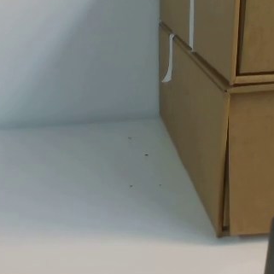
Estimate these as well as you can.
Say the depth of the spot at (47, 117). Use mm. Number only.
792
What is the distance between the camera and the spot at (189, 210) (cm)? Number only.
53
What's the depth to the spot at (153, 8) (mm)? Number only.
748
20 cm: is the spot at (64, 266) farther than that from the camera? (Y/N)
Y
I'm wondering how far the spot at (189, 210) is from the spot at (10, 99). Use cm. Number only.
37
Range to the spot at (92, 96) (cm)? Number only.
79
